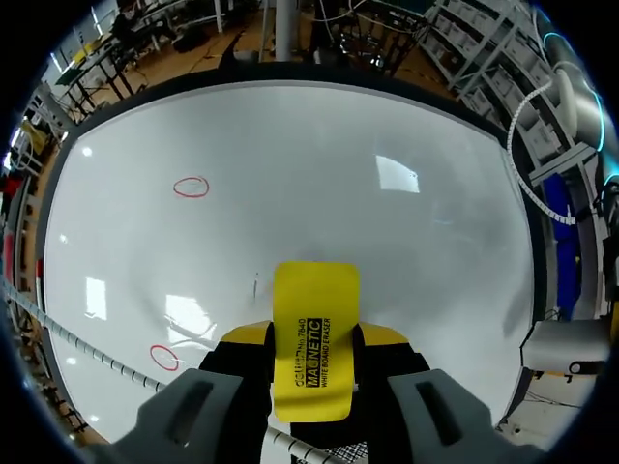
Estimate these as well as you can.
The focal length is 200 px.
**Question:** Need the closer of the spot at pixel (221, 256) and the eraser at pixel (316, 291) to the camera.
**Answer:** The eraser at pixel (316, 291)

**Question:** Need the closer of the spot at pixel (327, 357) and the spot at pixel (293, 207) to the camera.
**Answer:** The spot at pixel (327, 357)

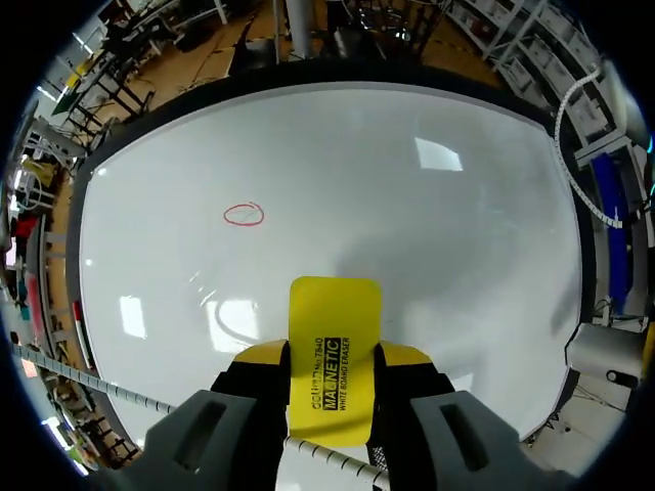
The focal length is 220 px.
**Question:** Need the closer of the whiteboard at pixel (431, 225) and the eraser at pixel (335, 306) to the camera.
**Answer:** The eraser

